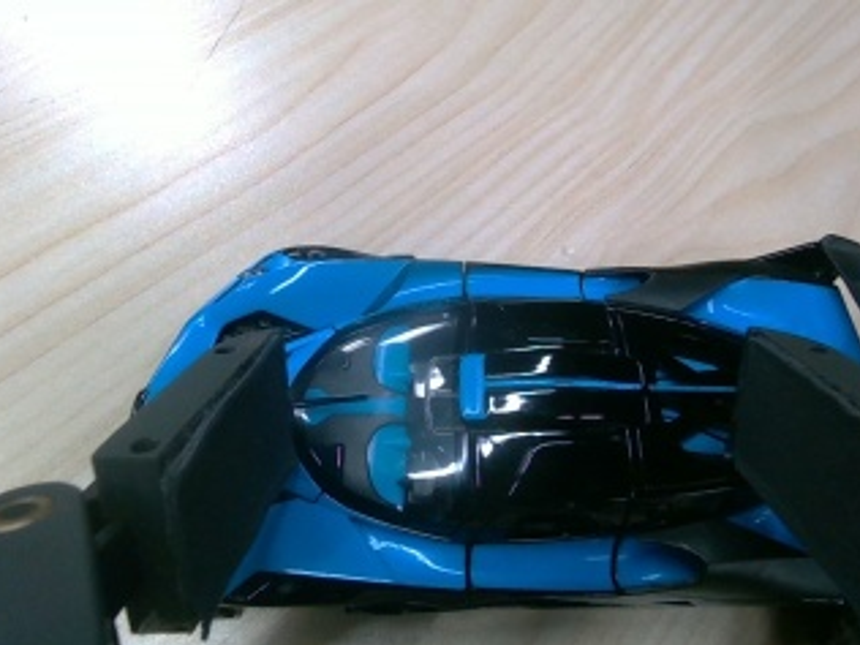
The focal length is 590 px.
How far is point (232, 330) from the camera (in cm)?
11.5
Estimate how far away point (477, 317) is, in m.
0.108
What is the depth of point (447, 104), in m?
0.176
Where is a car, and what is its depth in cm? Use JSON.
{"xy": [515, 477], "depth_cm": 9.4}
